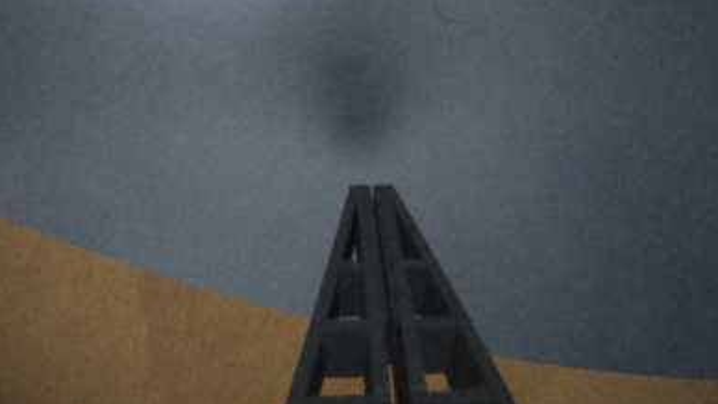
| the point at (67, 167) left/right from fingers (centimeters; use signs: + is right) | -10.1 |
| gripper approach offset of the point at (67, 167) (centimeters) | 2.2 |
